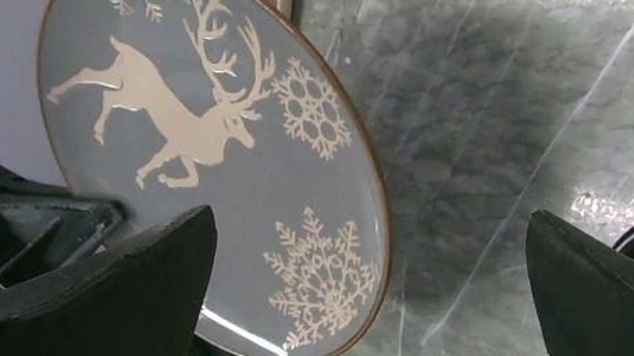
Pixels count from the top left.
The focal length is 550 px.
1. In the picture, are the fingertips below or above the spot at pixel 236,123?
Below.
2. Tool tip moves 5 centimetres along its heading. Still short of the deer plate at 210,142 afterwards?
Yes.
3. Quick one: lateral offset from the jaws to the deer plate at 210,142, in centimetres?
7.9 to the left
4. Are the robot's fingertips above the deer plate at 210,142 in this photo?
No.
